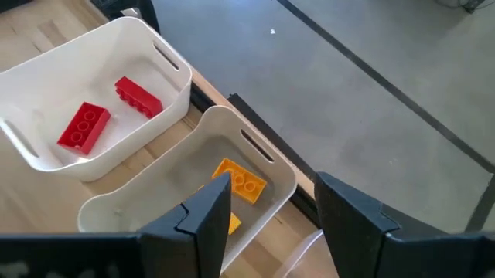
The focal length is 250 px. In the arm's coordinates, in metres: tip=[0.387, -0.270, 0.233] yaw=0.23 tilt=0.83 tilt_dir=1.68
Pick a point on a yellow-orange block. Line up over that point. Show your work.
Yellow-orange block: at (236, 222)
Spot straight below the gripper: (236, 235)
Error right in the picture ≈ -0.001 m
Error up in the picture ≈ 0.012 m
Picture right, in the arm's axes = (cos(yaw), sin(yaw)) = (cos(0.23), sin(0.23)) = (0.974, 0.228)
Picture up, in the arm's axes = (-sin(yaw), cos(yaw)) = (-0.228, 0.974)
Move = error right * picture right + error up * picture up = -0.001 * (0.974, 0.228) + 0.012 * (-0.228, 0.974) = (-0.004, 0.011) m
Goal = tip + move = (0.387, -0.270) + (-0.004, 0.011) = (0.383, -0.259) m
Distance to move = sqrt((-0.004)^2 + 0.011^2) = 0.012 m
Lined up before the move (within 0.02 m)? 0.012 < 0.02, so yes
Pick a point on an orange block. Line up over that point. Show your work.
Orange block: at (248, 184)
Spot straight below the gripper: (236, 235)
Error right in the picture ≈ 0.014 m
Error up in the picture ≈ 0.064 m
Picture right, in the arm's axes = (cos(yaw), sin(yaw)) = (cos(0.23), sin(0.23)) = (0.974, 0.228)
Picture up, in the arm's axes = (-sin(yaw), cos(yaw)) = (-0.228, 0.974)
Move = error right * picture right + error up * picture up = 0.014 * (0.974, 0.228) + 0.064 * (-0.228, 0.974) = (-0.001, 0.066) m
Goal = tip + move = (0.387, -0.270) + (-0.001, 0.066) = (0.386, -0.204) m
Distance to move = sqrt((-0.001)^2 + 0.066^2) = 0.066 m
Lined up before the move (within 0.02 m)? 0.066 >= 0.02, so no
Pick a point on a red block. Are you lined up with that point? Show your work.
Red block: at (80, 136)
Spot straight below the gripper: (236, 235)
Error right in the picture ≈ -0.207 m
Error up in the picture ≈ 0.112 m
Picture right, in the arm's axes = (cos(yaw), sin(yaw)) = (cos(0.23), sin(0.23)) = (0.974, 0.228)
Picture up, in the arm's axes = (-sin(yaw), cos(yaw)) = (-0.228, 0.974)
Move = error right * picture right + error up * picture up = -0.207 * (0.974, 0.228) + 0.112 * (-0.228, 0.974) = (-0.227, 0.062) m
Goal = tip + move = (0.387, -0.270) + (-0.227, 0.062) = (0.160, -0.208) m
Distance to move = sqrt((-0.227)^2 + 0.062^2) = 0.235 m
Lined up (within 0.02 m)? 0.235 >= 0.02, so no
